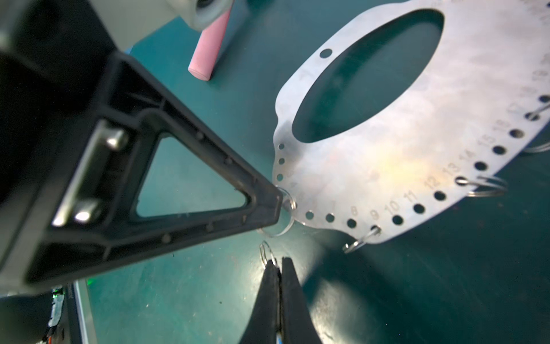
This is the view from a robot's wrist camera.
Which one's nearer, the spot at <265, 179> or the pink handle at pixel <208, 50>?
the spot at <265, 179>

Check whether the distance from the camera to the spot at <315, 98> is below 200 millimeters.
yes

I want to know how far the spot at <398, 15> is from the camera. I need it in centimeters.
13.5 centimeters

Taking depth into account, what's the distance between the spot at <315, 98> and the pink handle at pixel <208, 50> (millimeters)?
149 millimeters

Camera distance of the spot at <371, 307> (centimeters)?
10.3 centimeters

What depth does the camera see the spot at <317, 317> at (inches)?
4.5 inches

